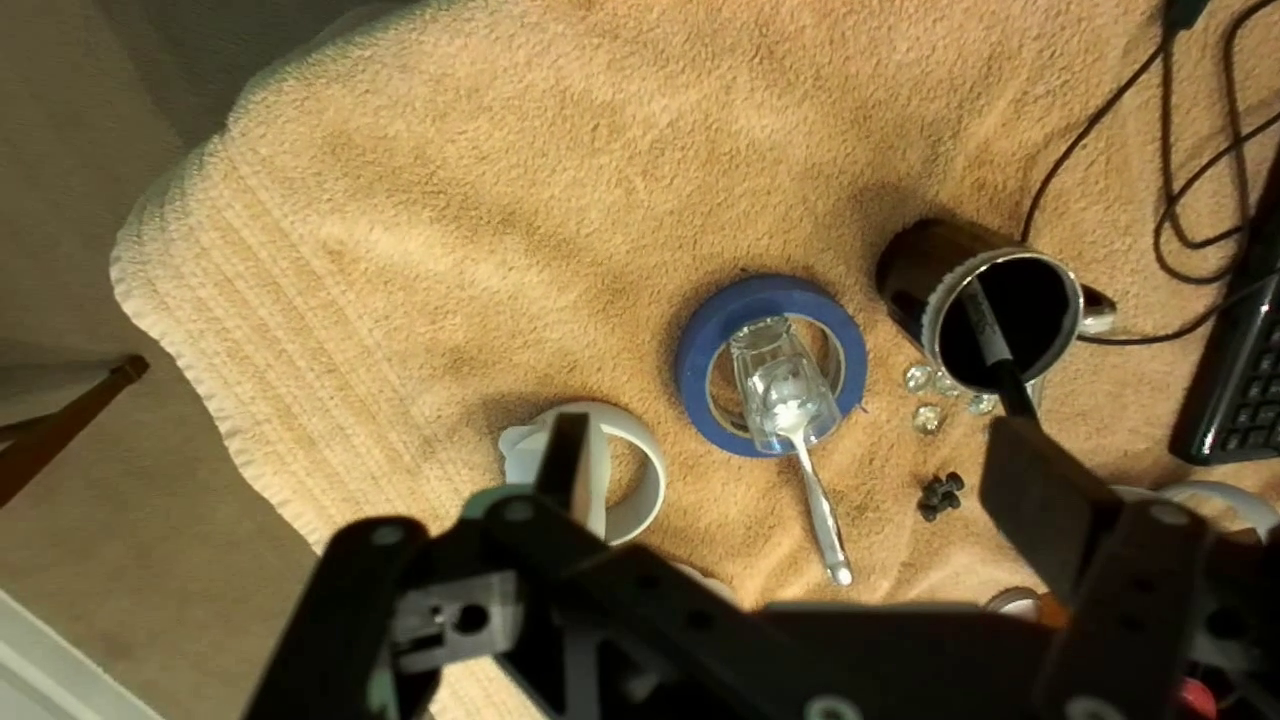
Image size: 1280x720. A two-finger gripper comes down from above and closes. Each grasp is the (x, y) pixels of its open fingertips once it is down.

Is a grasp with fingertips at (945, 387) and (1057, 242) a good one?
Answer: Yes

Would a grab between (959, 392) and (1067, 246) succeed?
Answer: Yes

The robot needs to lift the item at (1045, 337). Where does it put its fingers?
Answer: [[933, 383], [1054, 240]]

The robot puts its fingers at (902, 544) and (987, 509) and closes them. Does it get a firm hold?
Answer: No

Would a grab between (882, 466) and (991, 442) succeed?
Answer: No

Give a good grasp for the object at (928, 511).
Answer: [[901, 522], [965, 457]]

